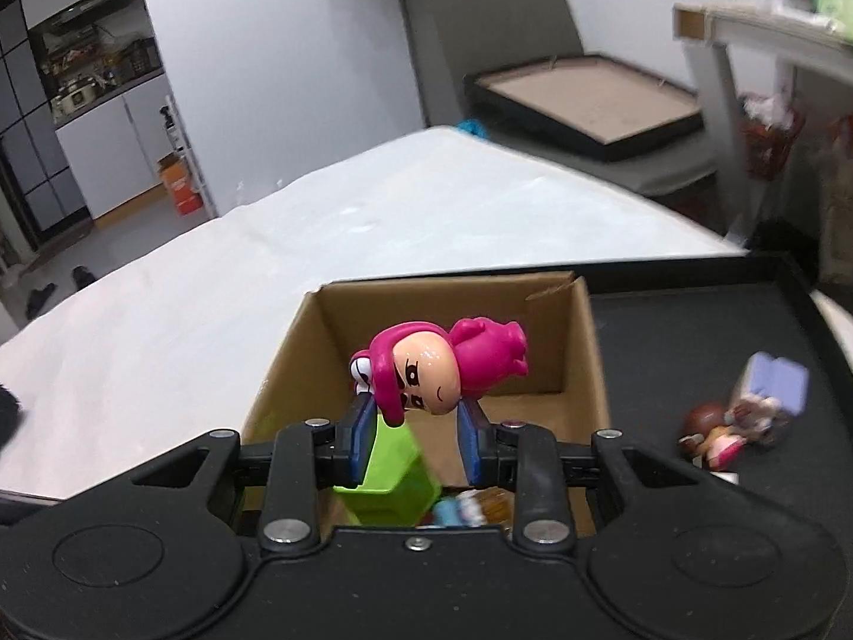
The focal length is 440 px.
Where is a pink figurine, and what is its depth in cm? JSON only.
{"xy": [420, 366], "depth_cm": 13.0}
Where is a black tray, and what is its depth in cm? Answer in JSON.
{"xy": [528, 117], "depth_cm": 64.0}
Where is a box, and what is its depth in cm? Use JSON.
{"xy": [338, 320], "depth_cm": 25.4}
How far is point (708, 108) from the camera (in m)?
0.39
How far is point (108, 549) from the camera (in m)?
0.04
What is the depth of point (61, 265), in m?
1.90
